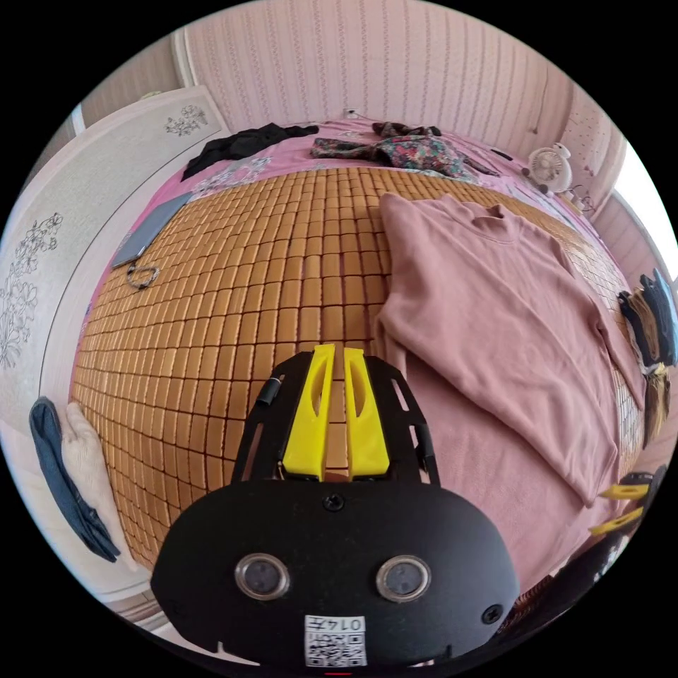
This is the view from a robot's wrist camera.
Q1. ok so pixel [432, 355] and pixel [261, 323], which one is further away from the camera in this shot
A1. pixel [261, 323]

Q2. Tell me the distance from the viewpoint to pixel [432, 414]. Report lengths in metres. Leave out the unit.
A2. 0.166

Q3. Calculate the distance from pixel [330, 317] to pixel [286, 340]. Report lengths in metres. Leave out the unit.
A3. 0.053

